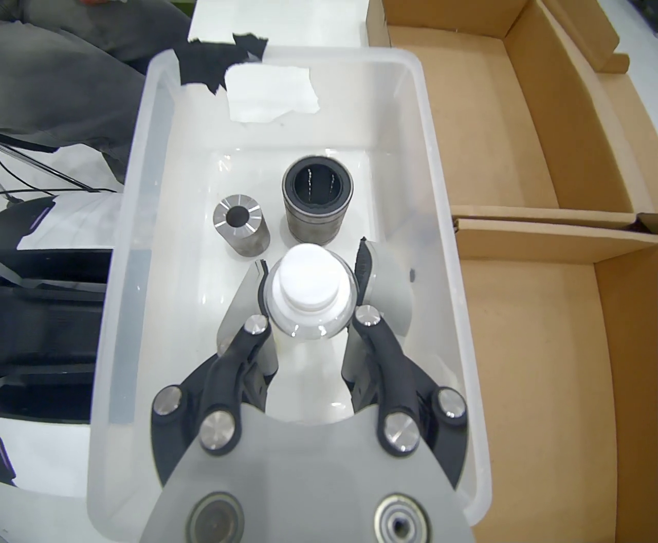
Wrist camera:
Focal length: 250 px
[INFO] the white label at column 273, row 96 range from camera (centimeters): 20.4
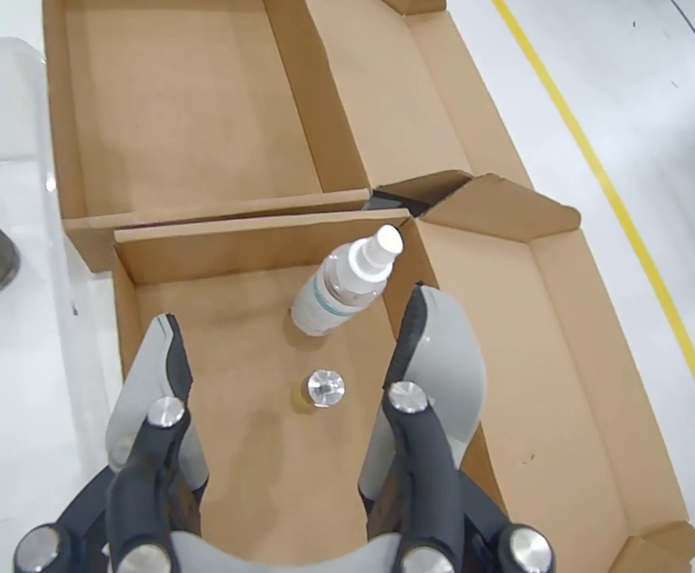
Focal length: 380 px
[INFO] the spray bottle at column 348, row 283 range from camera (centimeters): 22.0
